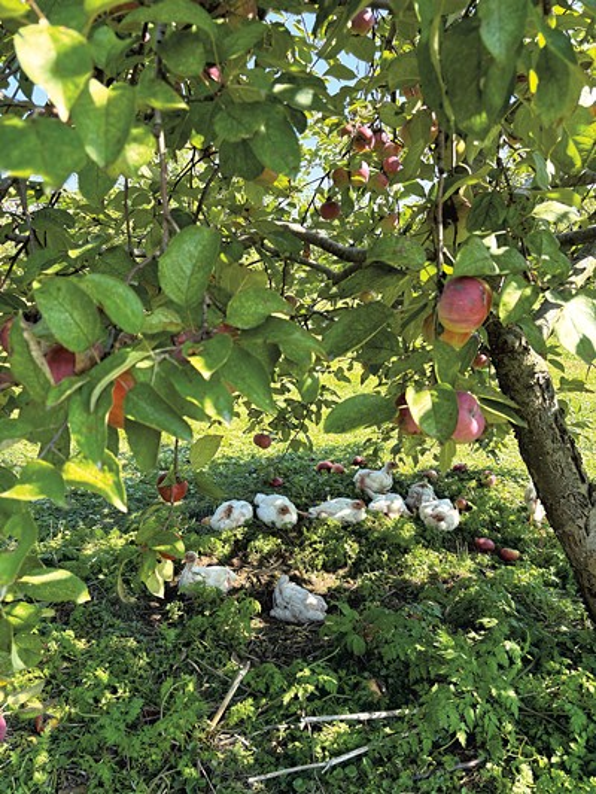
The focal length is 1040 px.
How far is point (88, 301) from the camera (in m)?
1.058
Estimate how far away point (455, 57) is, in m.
1.074
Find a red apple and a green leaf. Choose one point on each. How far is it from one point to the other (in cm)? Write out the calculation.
Red apple: pixel (464, 304), depth: about 122.3 cm
Green leaf: pixel (55, 61), depth: about 96.8 cm
Gap in the image plane: about 46.8 cm
Depth gap = 122.3 - 96.8 = 25.5 cm
Distance = sqrt(gap in the image plane^2 + depth gap^2) = sqrt(46.8^2 + 25.5^2) = 53.3 cm
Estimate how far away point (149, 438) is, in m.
1.136
